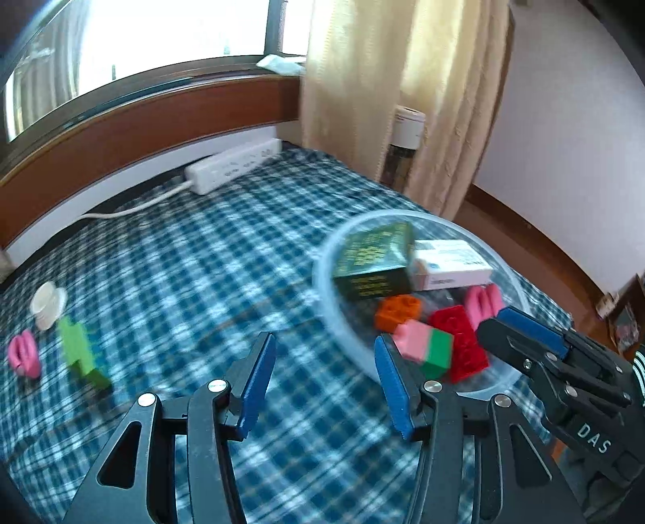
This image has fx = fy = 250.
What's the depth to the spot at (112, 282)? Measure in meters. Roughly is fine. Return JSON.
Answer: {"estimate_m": 0.20}
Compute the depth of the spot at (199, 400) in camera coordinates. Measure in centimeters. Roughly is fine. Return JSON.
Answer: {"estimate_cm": 7}
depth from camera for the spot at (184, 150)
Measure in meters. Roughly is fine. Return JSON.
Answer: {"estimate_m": 0.38}
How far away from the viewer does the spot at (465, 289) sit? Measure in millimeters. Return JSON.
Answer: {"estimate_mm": 232}
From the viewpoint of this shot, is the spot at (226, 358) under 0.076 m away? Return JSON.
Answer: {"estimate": false}
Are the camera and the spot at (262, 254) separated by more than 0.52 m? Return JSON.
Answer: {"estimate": false}
